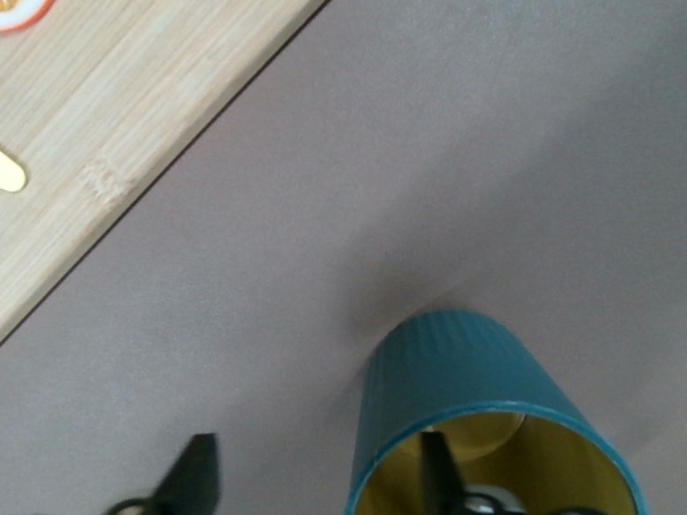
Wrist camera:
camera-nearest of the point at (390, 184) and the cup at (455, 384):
the cup at (455, 384)
